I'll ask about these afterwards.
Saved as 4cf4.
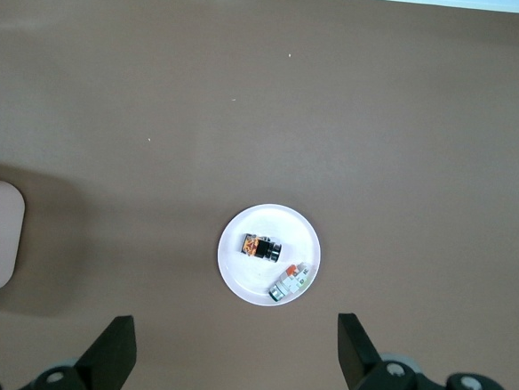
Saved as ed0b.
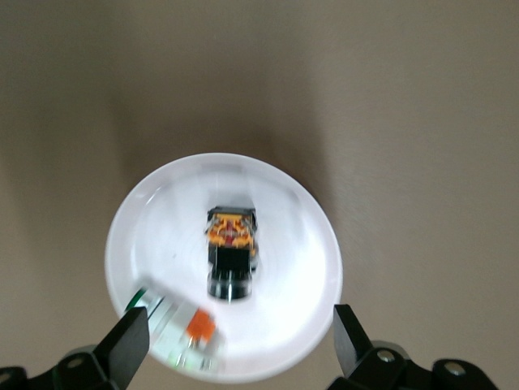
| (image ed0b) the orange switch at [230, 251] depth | 22.4 cm |
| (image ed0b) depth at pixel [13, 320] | 28.6 cm |
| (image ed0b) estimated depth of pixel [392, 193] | 23.7 cm |
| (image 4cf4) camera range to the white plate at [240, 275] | 63.0 cm |
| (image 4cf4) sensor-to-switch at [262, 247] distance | 60.3 cm |
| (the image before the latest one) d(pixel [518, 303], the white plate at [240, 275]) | 53.8 cm |
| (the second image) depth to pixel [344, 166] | 23.7 cm |
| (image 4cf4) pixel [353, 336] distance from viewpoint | 12.6 cm |
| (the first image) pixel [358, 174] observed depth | 63.5 cm |
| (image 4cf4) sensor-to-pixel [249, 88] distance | 62.1 cm |
